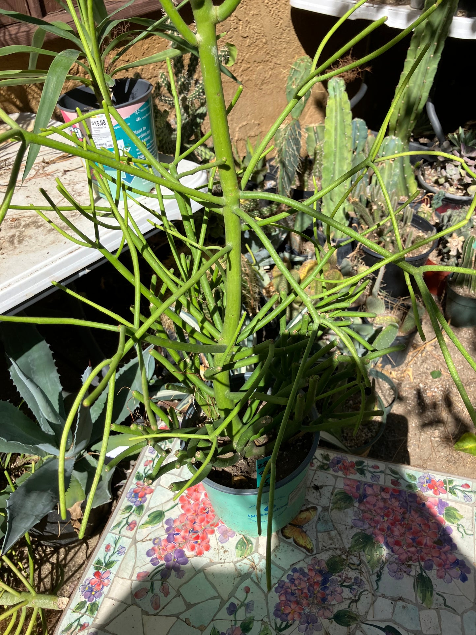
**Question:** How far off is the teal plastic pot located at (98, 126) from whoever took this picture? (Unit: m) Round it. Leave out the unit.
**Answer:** 1.14

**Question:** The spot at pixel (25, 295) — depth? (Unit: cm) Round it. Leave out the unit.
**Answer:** 118

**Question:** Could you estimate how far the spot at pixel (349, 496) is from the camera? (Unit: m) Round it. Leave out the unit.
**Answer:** 1.17

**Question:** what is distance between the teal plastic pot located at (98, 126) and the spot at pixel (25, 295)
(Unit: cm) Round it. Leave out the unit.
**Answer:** 36

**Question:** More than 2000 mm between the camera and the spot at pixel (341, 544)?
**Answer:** No.

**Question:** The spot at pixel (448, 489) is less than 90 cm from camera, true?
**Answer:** No.

